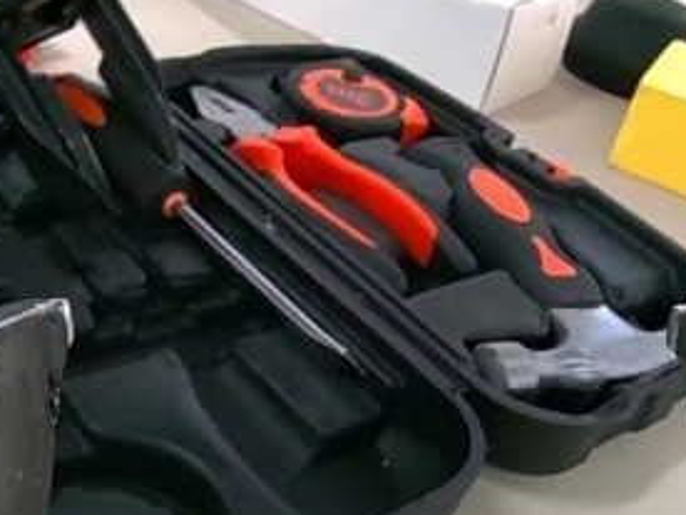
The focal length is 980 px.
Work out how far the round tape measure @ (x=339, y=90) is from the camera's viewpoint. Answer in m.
0.440 m.

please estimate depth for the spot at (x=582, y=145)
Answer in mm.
539 mm.

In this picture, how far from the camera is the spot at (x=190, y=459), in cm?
23.1 cm.

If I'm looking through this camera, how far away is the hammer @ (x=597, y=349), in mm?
315 mm.

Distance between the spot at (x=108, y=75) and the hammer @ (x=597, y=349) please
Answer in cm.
18.7 cm.

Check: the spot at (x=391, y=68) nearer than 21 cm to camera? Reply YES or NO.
NO.

